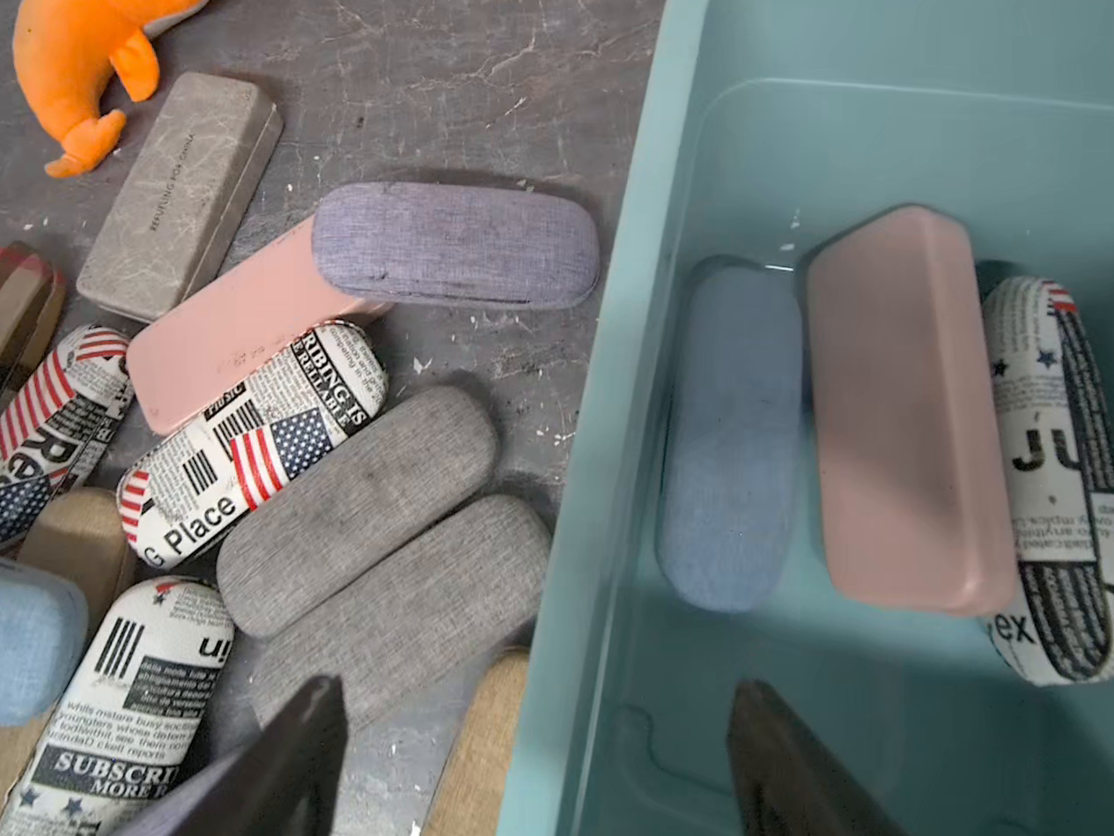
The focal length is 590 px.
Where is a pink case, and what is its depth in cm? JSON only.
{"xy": [906, 407], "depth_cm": 24.2}
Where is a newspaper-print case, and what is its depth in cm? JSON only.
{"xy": [1059, 480], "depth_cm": 22.9}
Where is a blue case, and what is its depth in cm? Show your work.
Position in the image: (732, 433)
Endpoints: (713, 611), (759, 265)
Span in pixels = √((759 - 713)² + (611 - 265)²) = 349 px
Real span ≈ 16.1 cm
Distance = focal length · real span / span in pixels = 590 · 16.1 / 349 = 27.2 cm
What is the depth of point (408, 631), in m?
0.277
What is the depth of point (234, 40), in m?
0.454
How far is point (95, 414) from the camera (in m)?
0.349
